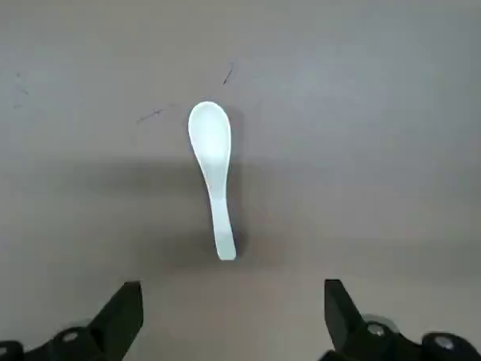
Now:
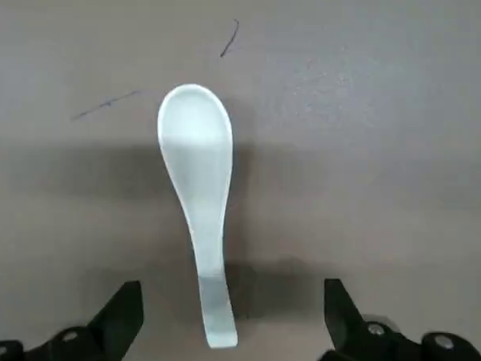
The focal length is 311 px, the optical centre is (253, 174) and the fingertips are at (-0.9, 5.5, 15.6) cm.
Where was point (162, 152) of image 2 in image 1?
[195, 152]
